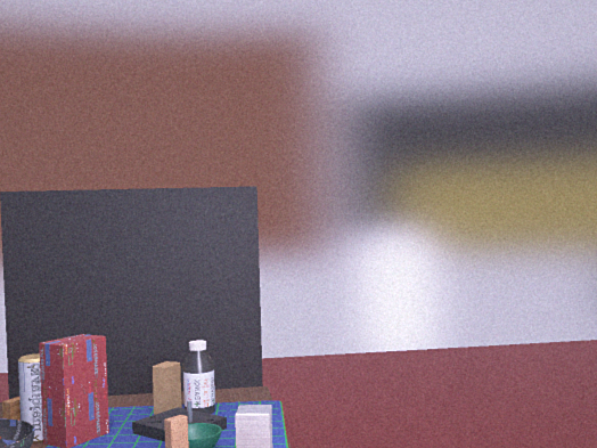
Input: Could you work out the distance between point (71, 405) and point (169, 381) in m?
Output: About 0.199 m
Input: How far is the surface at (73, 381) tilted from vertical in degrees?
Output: About 0°
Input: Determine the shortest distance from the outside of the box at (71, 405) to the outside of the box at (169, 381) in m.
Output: About 0.112 m
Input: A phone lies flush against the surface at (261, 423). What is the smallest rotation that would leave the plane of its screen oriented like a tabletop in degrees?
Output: About 90°
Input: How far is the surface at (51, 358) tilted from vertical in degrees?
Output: About 0°
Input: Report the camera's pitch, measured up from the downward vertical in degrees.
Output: About 89°
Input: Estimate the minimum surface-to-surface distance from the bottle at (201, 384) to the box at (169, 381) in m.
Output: About 0.011 m
